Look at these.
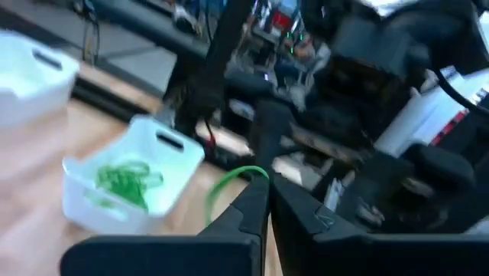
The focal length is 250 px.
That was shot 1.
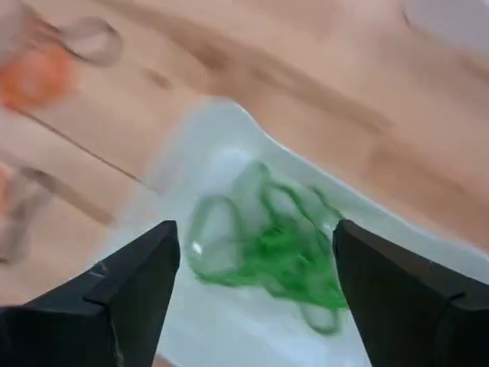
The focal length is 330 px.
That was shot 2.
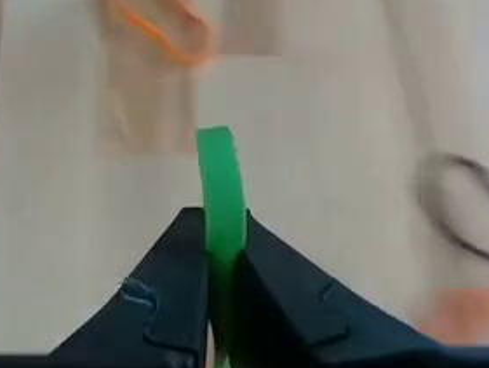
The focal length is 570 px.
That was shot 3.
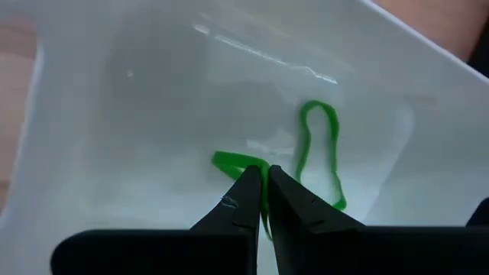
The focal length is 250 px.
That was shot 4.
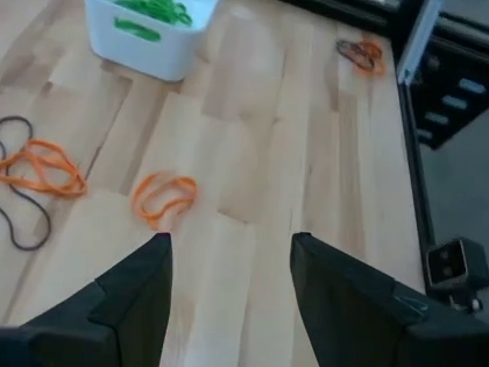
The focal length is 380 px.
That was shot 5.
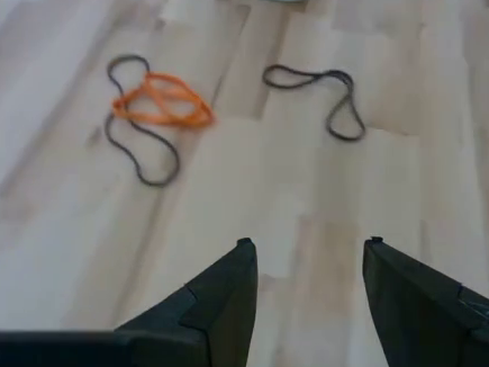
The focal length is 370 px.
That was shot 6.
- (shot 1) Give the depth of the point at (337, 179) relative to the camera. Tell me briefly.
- The camera is 57.0 centimetres from the point at (337, 179).
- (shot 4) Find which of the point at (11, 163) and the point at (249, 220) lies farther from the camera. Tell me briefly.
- The point at (11, 163) is deeper.
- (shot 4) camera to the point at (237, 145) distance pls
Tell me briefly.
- Looks like 13.4 centimetres.
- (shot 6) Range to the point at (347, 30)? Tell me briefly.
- That's 36.7 centimetres.
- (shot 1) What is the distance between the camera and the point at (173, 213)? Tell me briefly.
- Close to 41.0 centimetres.
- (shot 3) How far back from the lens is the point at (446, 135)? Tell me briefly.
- Roughly 27.0 centimetres from the viewpoint.
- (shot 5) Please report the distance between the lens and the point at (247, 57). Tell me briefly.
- Somewhere near 52.8 centimetres.
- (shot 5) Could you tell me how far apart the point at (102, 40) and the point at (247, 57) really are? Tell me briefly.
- It comes to 19.9 centimetres.
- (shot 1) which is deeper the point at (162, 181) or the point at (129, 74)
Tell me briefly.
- The point at (129, 74) is further away.
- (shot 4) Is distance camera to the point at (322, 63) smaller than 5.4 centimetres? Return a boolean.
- False
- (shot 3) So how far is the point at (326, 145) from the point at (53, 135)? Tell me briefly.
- approx 11.9 centimetres
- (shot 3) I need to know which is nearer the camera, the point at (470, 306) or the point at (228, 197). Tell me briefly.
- The point at (228, 197) is nearer.
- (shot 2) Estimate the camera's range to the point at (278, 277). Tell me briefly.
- Roughly 25.0 centimetres.
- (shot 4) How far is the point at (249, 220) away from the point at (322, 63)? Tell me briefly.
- Roughly 10.2 centimetres.
